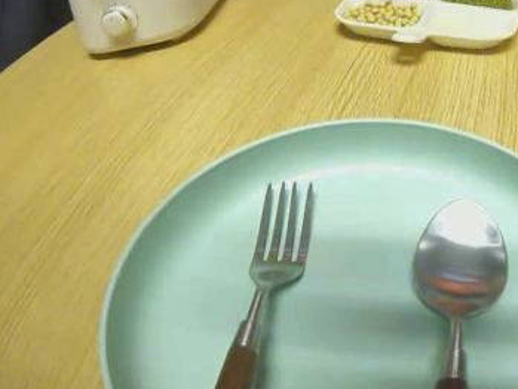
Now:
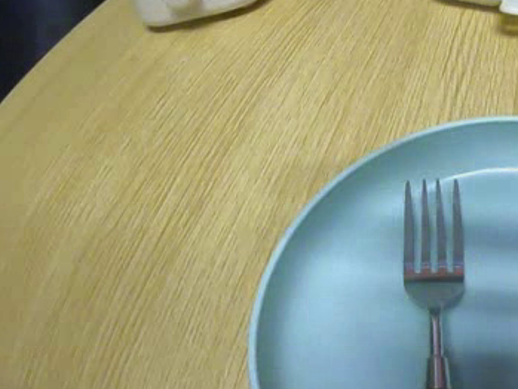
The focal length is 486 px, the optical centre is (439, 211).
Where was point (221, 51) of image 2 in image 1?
[147, 76]
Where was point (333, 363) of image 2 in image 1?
[179, 332]
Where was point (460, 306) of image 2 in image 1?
[296, 287]
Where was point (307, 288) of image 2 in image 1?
[163, 267]
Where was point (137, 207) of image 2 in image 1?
[49, 200]
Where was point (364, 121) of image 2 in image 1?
[252, 132]
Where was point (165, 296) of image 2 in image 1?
[57, 274]
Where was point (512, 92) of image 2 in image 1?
[393, 111]
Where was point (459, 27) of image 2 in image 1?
[358, 57]
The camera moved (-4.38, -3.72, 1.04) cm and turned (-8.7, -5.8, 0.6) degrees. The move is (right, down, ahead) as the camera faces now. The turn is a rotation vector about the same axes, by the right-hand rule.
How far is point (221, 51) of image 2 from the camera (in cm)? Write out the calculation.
Match in image 1: (147, 76)
Lens distortion: too large to triangulate
Estimated depth ≈ 31.1 cm
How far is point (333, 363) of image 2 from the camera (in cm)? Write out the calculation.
Match in image 1: (179, 332)
Lens distortion: too large to triangulate
Estimated depth ≈ 17.1 cm
